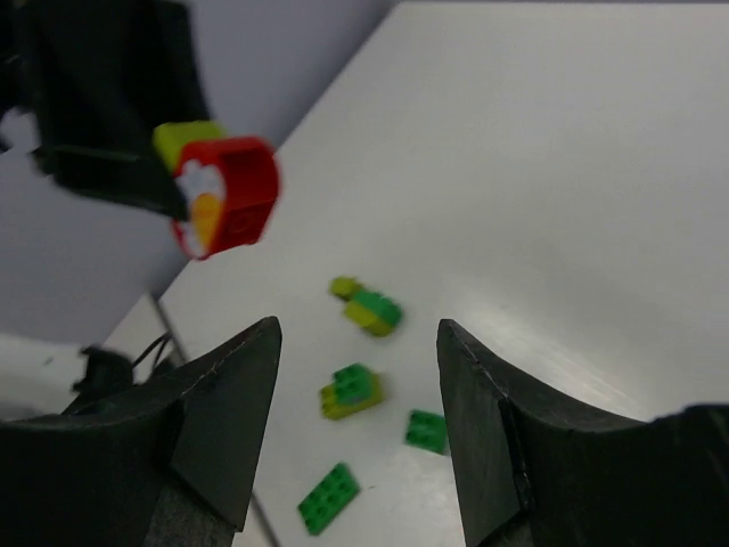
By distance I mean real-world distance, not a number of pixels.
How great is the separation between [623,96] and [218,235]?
441mm

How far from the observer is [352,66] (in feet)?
2.632

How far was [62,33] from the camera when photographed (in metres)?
0.208

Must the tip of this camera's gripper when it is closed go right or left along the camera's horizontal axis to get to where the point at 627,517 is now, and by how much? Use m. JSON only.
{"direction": "right", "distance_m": 0.030}

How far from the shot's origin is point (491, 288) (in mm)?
435

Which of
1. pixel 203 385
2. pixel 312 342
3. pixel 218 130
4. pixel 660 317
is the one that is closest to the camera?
pixel 203 385

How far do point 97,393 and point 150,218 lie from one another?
36.6cm

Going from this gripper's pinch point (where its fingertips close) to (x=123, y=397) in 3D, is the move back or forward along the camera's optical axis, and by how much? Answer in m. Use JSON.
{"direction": "back", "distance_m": 0.067}

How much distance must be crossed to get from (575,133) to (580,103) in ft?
0.142

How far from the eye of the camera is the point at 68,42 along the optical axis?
0.687 ft

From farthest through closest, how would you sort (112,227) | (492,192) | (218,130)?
(112,227)
(492,192)
(218,130)

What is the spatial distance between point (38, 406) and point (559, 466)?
0.576m

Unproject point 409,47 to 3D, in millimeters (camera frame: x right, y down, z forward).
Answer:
(59, -366, 726)

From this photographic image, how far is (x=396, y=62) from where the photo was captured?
72.4cm

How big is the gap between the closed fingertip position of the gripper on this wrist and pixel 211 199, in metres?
0.098

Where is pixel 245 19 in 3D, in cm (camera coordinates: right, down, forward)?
(-21.2, -41.5, 73.3)

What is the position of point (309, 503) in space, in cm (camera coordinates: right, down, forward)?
(-6.2, 22.4, 43.1)

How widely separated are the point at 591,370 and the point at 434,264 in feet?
0.634

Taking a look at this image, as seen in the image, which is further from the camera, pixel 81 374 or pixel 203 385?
pixel 81 374

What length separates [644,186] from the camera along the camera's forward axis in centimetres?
39.6

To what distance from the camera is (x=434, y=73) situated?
652mm

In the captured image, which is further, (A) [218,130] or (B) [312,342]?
(B) [312,342]

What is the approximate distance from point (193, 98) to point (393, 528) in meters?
0.363

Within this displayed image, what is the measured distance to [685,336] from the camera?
0.326 metres

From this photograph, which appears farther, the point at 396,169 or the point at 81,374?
the point at 396,169

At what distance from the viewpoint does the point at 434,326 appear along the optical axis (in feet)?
1.484

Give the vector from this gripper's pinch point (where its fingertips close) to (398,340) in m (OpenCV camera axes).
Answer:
(0.031, 0.054, 0.321)
